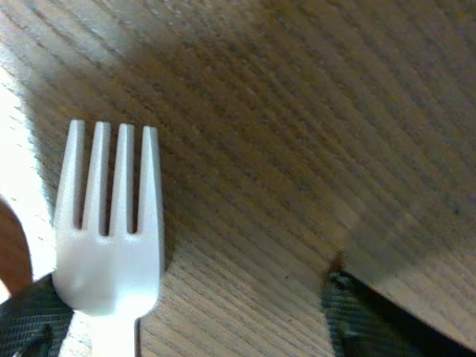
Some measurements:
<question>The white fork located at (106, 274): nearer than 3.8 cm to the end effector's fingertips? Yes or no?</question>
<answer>yes</answer>
